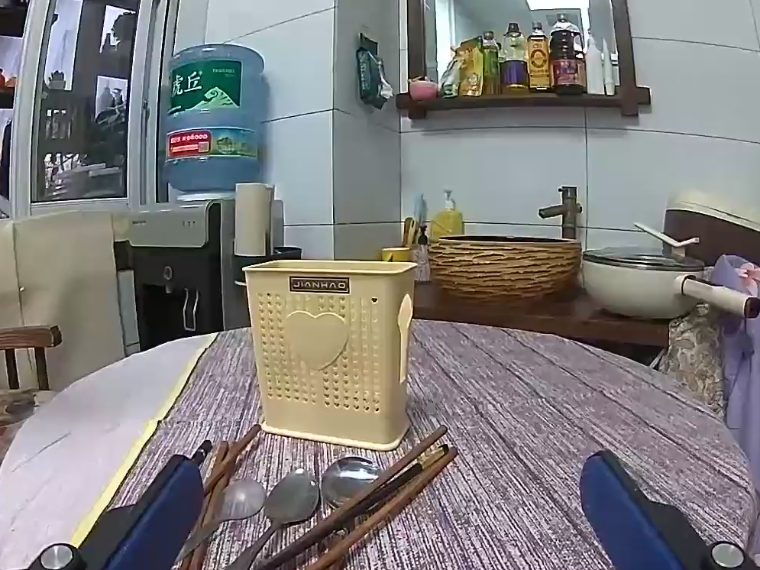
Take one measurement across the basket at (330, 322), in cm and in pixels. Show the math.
Physical span ~ 13.6 cm
Opposite edges: (254, 351), (407, 356)
Apparent span = sqrt((407 - 254)**2 + (356 - 351)**2) = 153 px
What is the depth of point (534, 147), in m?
1.27
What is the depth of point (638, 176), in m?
1.16
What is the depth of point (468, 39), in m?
1.22
